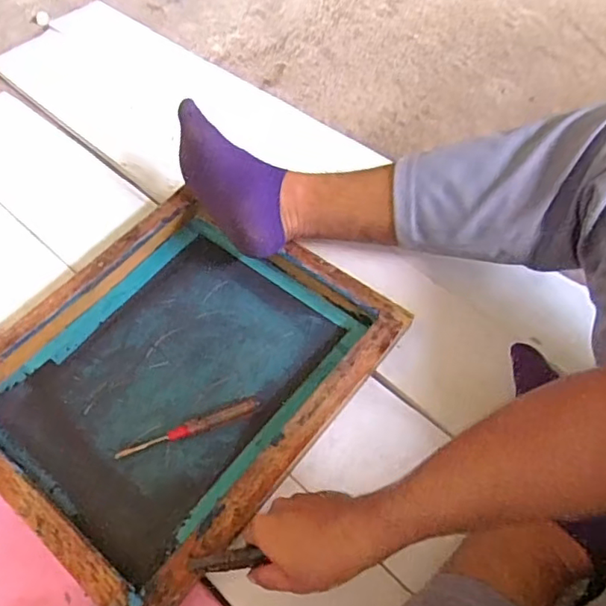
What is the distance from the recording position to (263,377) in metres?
0.680

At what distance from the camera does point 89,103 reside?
2.914ft

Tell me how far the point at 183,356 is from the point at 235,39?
64.0 cm

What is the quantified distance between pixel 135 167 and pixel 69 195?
0.353 ft

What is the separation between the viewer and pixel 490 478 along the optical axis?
432 millimetres

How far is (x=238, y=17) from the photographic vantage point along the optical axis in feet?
3.432

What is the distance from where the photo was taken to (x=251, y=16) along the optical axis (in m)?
1.057

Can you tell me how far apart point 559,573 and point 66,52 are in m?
1.020

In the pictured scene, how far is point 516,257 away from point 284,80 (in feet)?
1.668

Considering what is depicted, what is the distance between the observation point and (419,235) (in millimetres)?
673

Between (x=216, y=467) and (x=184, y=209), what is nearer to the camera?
(x=216, y=467)

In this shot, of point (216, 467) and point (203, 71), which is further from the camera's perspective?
point (203, 71)

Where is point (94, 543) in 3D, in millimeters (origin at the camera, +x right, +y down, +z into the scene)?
(-210, 240, 540)

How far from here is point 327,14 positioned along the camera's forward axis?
3.422 feet

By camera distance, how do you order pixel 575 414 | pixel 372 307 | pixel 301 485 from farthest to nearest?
pixel 372 307, pixel 301 485, pixel 575 414

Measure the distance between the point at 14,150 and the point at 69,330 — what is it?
0.350m

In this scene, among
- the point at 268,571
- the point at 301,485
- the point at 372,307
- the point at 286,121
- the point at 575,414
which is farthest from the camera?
the point at 286,121

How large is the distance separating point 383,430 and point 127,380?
0.296m

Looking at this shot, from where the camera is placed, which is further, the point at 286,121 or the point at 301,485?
the point at 286,121

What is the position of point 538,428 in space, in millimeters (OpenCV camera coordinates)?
(155, 86, 419)

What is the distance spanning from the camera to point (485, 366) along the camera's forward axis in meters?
0.700

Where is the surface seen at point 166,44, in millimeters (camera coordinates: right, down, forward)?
(-245, -454, 976)

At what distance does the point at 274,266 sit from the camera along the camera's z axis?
29.08 inches
